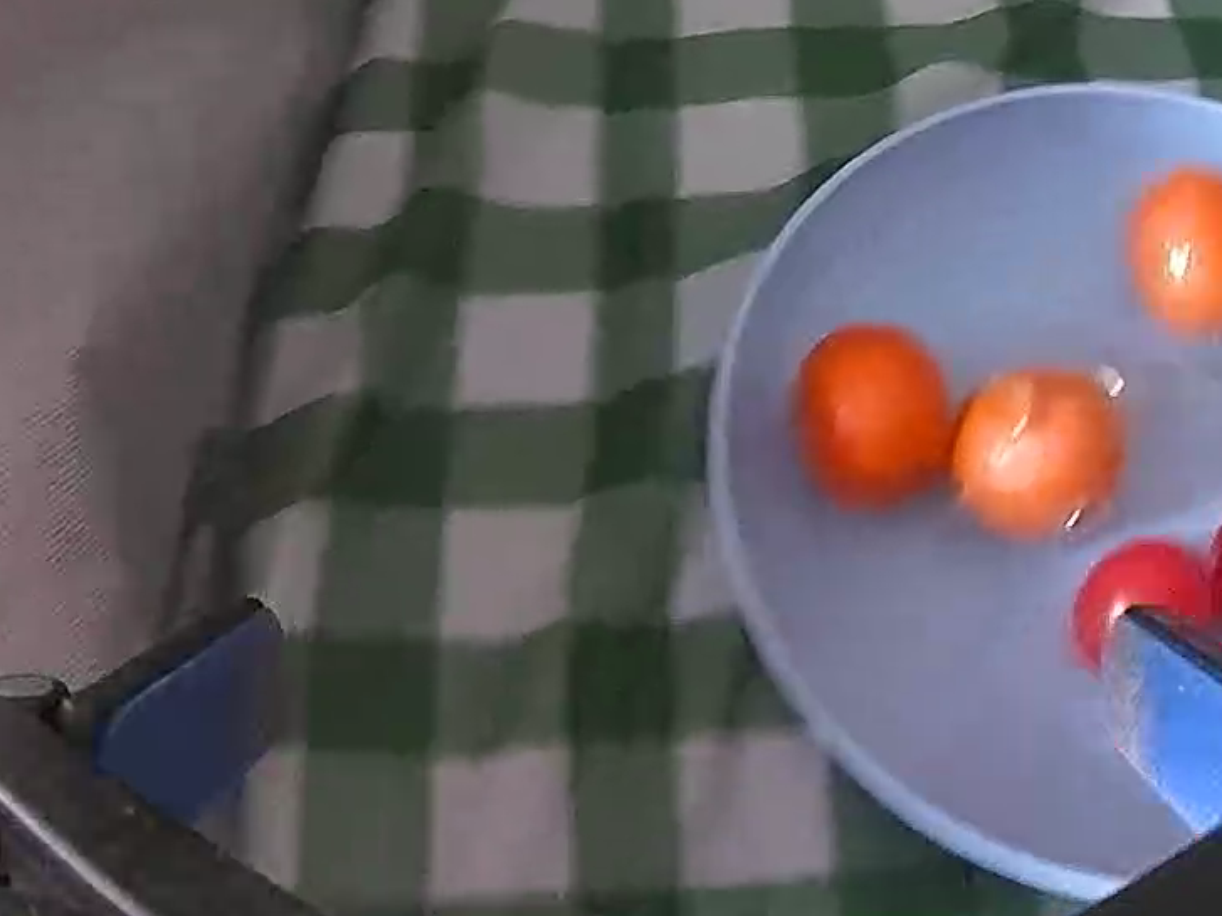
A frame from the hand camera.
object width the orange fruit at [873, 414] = 32 millimeters
